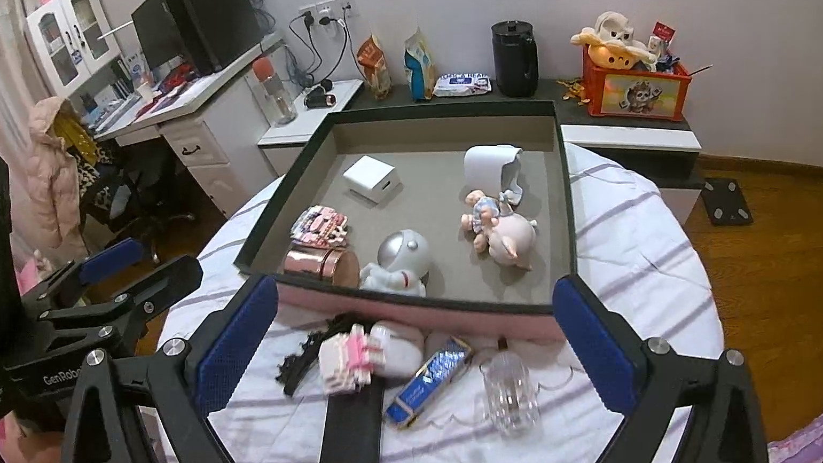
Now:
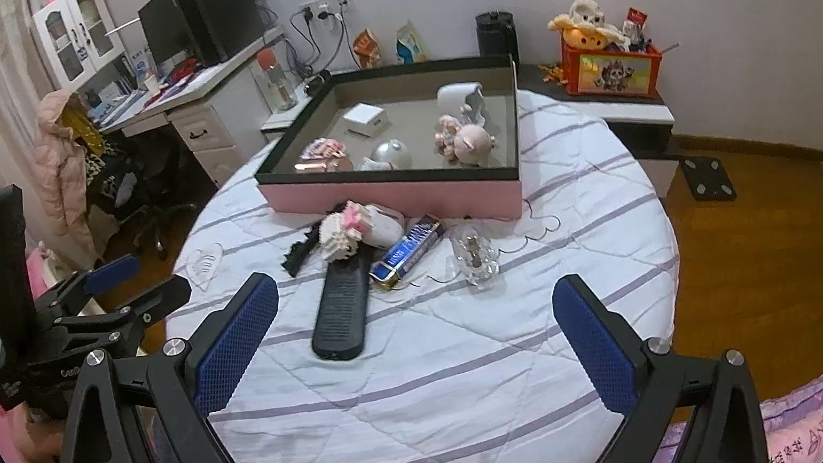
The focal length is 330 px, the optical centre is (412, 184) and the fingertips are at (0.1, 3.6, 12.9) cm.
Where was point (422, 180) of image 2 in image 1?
[445, 307]
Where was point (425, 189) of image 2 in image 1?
[449, 314]
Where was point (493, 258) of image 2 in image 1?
[531, 397]
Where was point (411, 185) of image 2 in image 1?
[432, 310]
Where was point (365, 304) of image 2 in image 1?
[377, 442]
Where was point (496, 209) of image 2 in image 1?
[537, 333]
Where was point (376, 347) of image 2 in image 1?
out of view
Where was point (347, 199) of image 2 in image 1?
[353, 316]
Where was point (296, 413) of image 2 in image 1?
out of view
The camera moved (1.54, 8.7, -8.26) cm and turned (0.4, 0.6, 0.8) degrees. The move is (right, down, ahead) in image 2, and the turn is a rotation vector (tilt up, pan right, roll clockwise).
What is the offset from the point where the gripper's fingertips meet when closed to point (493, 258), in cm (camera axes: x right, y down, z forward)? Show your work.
Match in image 1: (531, 397)
Lens distortion: too large to triangulate
Depth ≈ 25.6 cm
Right of the camera ≈ 6.5 cm
Down from the camera ≈ 6.0 cm
Offset = (right, down, depth) - fingertips = (6.5, 6.0, 25.6) - (0.1, 3.6, 12.9) = (6.4, 2.4, 12.7) cm
Is that point where the fingertips would close? no
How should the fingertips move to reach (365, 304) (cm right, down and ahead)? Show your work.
Match in image 1: (377, 442)
Lens distortion: too large to triangulate
Depth ≈ 26.2 cm
Right of the camera ≈ -4.0 cm
Down from the camera ≈ 10.0 cm
Offset = (right, down, depth) - fingertips = (-4.0, 10.0, 26.2) - (0.1, 3.6, 12.9) = (-4.1, 6.4, 13.3) cm
Is that point where the fingertips would close? no
